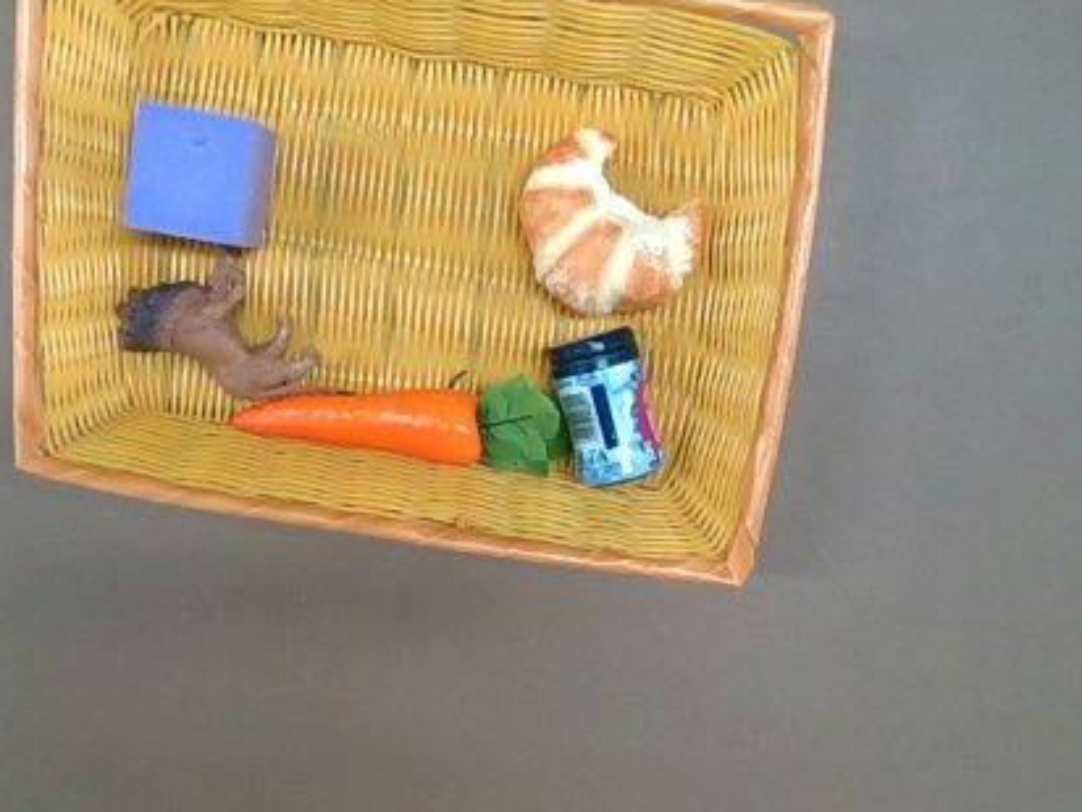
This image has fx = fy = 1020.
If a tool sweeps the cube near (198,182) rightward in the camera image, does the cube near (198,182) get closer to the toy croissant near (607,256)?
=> yes
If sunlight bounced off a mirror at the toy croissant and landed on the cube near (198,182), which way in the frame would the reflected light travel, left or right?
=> left
